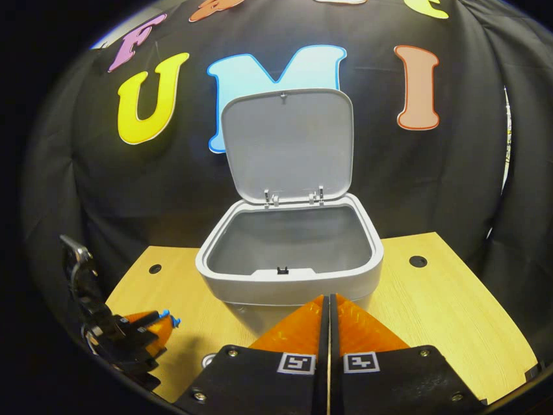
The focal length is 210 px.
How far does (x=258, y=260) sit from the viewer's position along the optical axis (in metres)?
0.357

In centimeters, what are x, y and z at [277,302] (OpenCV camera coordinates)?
(-0.3, 8.9, 16.4)

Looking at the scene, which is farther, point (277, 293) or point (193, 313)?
point (193, 313)

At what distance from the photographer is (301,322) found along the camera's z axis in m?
0.100

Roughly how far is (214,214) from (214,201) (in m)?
0.041

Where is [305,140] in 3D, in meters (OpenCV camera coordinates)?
(0.032, -0.092, 0.245)

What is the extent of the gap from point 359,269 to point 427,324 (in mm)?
296

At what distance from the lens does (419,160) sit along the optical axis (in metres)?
0.419

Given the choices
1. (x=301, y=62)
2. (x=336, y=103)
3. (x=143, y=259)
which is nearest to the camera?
(x=336, y=103)

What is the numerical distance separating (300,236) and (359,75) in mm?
388

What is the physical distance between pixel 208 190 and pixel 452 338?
24.99 inches

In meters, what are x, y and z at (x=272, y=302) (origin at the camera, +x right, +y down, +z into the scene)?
(-0.006, 0.089, 0.164)

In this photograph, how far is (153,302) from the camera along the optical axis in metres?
0.419

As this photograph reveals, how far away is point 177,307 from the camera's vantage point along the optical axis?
40.7cm

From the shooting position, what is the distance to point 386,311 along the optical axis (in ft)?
1.054

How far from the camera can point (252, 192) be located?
0.300 metres

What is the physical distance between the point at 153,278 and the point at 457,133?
93.4 cm

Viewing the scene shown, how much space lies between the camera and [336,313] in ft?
0.346

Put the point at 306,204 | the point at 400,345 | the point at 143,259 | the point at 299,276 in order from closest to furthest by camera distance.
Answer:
the point at 400,345 < the point at 299,276 < the point at 306,204 < the point at 143,259

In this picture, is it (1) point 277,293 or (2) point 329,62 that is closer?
(1) point 277,293

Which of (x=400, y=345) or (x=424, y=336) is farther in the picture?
(x=424, y=336)

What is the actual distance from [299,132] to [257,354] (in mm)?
243

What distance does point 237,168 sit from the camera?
0.280 metres
